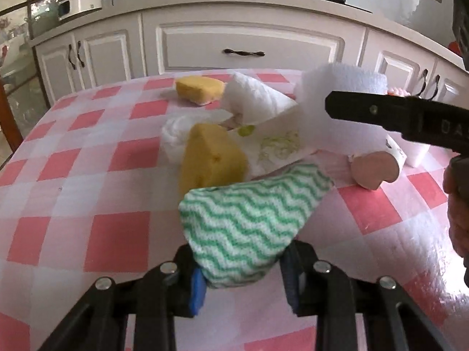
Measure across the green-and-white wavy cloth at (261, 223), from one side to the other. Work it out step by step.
True span ≈ 4.1 cm
Edge pixels: (251, 181), (272, 265)
Span in pixels = sqrt((272 - 251)^2 + (265 - 181)^2) = 87 px
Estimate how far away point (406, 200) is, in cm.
20.0
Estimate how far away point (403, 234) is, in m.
0.167
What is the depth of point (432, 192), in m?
0.210
